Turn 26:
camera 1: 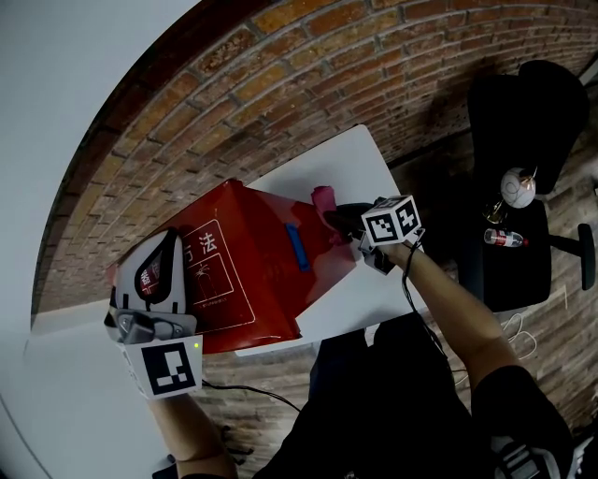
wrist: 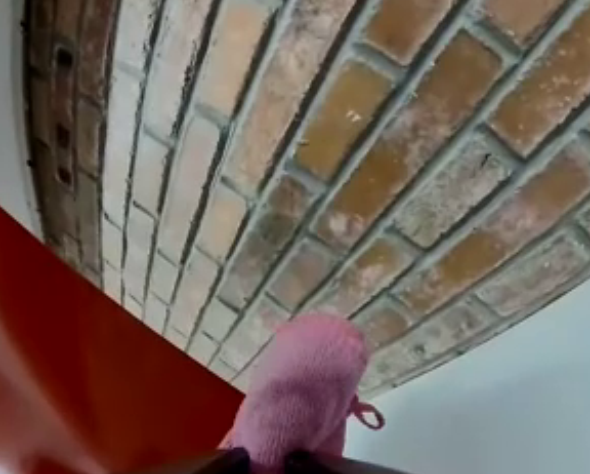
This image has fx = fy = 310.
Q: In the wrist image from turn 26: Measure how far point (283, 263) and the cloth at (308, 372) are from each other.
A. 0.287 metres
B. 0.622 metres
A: A
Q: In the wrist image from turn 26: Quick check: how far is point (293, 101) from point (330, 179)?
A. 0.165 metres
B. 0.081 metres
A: B
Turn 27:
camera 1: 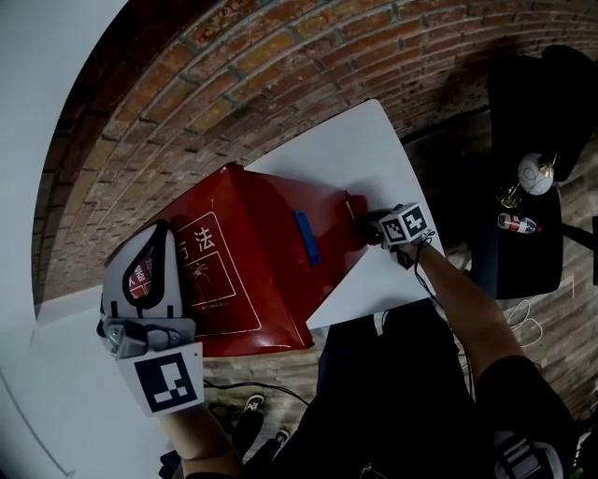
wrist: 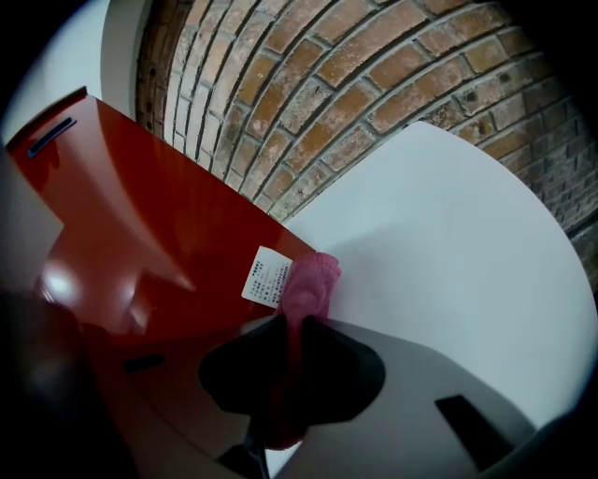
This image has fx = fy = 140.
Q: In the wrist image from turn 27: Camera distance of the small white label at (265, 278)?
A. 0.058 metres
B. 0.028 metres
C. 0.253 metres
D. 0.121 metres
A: D
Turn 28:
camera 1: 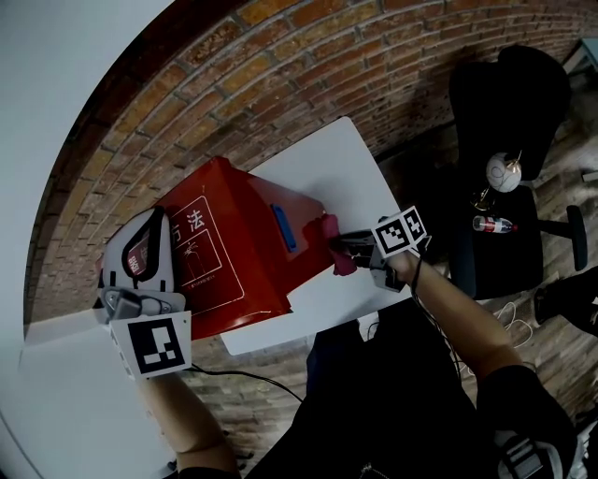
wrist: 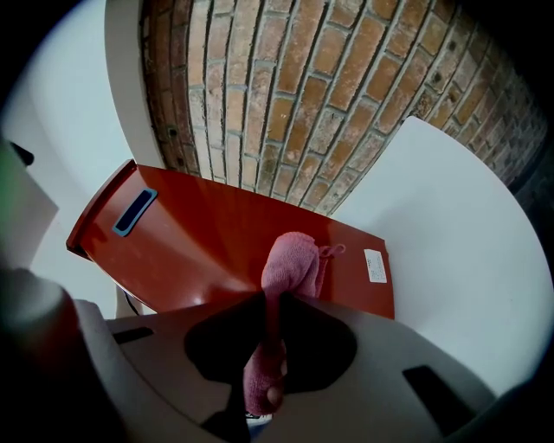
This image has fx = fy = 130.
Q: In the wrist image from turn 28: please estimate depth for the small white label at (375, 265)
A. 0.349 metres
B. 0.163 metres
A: B
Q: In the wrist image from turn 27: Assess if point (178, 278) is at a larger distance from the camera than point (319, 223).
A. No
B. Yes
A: A
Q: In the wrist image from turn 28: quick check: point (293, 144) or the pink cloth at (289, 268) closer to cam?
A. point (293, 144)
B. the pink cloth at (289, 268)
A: B
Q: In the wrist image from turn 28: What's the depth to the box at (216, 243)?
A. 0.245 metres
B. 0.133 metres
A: B
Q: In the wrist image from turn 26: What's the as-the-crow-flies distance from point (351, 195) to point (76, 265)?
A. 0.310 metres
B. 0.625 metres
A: B
